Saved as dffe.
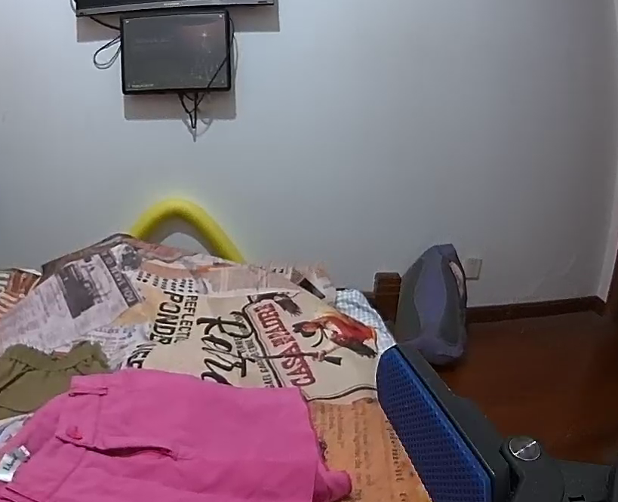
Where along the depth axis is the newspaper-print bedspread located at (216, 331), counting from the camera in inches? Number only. 32.3
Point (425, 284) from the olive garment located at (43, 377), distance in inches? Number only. 56.0
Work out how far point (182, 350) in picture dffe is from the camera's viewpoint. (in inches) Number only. 27.3
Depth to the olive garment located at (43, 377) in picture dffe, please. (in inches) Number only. 25.4
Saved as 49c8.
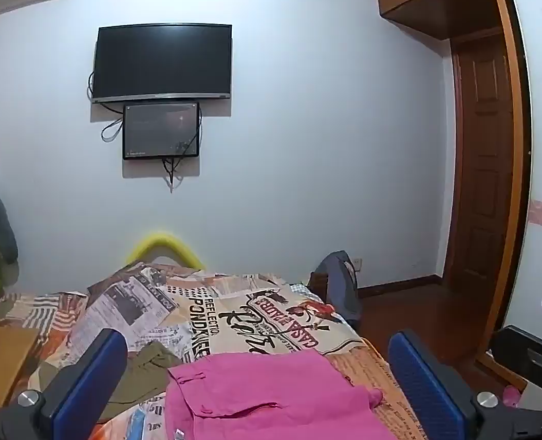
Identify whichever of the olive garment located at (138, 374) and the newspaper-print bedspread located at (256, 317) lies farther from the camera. newspaper-print bedspread
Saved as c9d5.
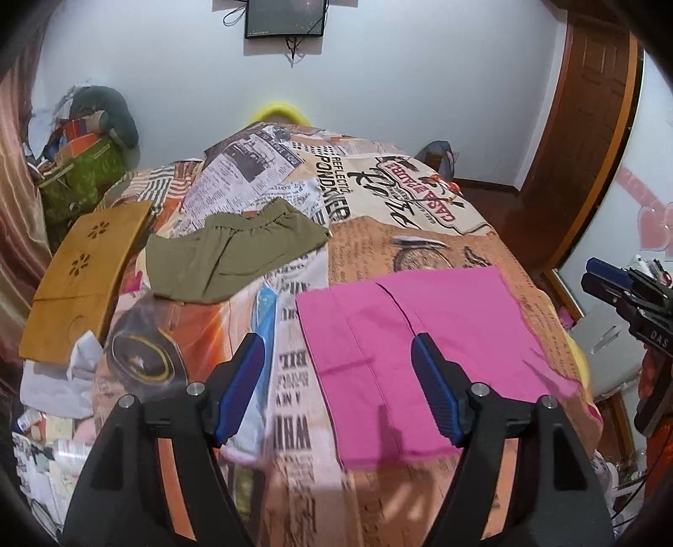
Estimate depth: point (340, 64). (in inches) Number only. 43.2
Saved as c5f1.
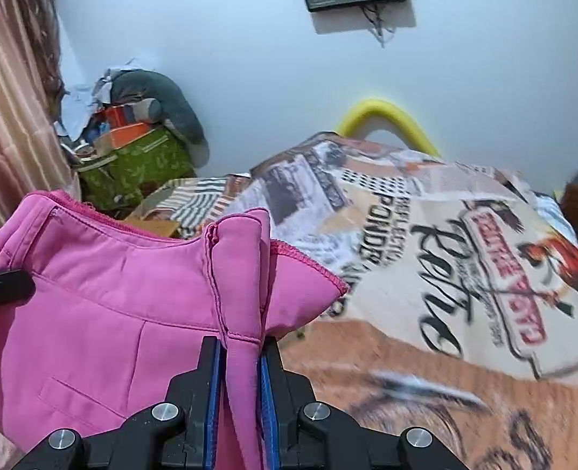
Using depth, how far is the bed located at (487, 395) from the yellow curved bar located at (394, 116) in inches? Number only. 48.9
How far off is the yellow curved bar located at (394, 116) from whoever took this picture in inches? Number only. 50.6
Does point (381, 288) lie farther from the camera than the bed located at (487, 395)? yes
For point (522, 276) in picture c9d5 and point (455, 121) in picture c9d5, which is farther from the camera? point (455, 121) in picture c9d5
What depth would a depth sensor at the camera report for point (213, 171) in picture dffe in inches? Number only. 67.3
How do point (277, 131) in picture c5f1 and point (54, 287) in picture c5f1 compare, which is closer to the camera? point (54, 287) in picture c5f1
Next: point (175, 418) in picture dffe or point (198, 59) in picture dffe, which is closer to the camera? point (175, 418) in picture dffe
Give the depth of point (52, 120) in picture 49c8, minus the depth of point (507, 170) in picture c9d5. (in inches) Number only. -20.4
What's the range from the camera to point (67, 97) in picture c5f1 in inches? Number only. 61.8
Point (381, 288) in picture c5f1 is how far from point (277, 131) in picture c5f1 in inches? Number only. 51.0
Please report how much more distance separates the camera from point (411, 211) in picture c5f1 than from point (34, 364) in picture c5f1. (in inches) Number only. 16.9
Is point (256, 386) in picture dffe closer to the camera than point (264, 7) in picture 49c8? yes
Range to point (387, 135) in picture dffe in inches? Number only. 69.5
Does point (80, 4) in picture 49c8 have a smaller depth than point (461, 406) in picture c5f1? no
